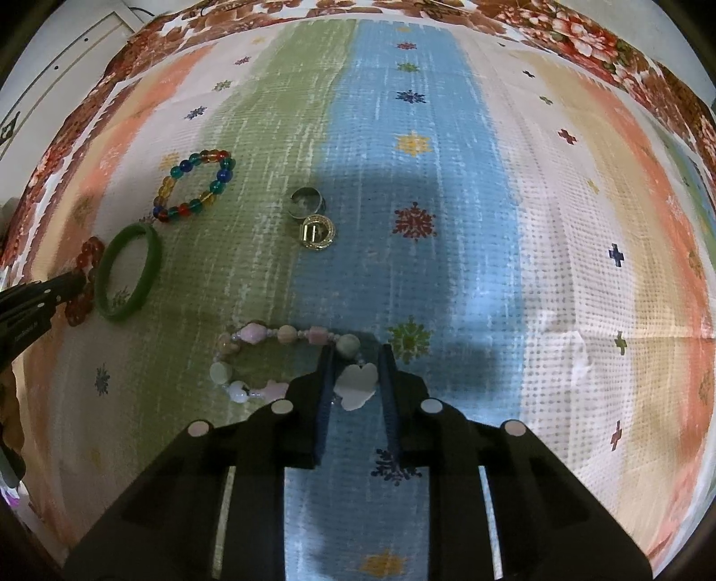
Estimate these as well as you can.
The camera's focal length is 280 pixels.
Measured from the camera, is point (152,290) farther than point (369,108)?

no

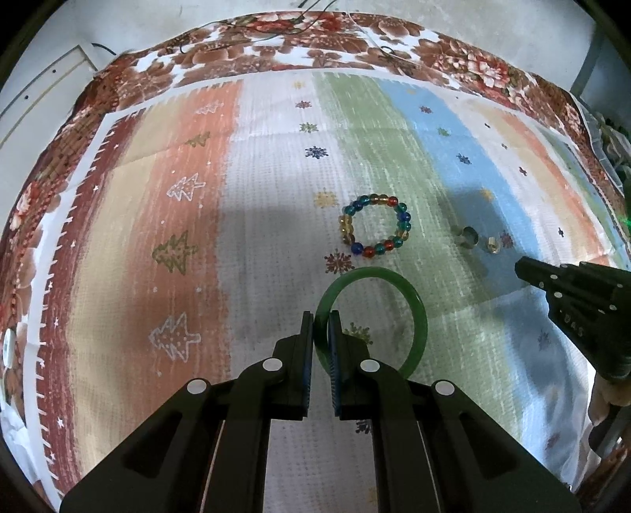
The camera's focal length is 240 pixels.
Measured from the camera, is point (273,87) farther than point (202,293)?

yes

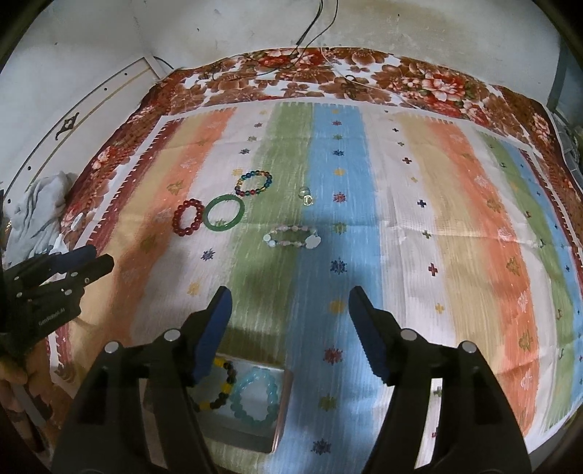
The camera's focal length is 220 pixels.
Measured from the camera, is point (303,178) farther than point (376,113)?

no

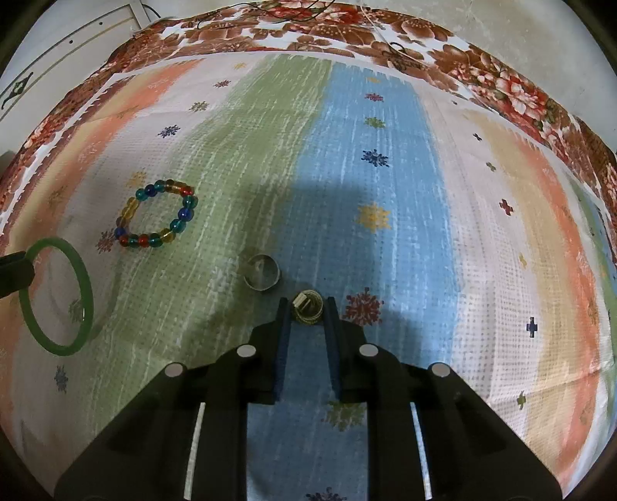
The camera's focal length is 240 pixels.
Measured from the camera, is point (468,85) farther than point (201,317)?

yes

